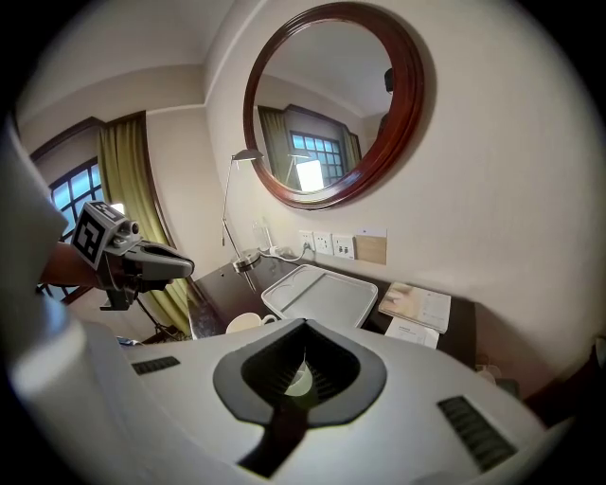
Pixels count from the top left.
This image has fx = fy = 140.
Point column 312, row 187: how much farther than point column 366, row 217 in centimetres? 8
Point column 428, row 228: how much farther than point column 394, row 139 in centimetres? 4
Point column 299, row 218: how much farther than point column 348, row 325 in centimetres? 32
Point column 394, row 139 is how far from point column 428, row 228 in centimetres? 23
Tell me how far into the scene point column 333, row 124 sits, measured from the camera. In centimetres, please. 34
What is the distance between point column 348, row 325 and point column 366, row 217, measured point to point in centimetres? 30
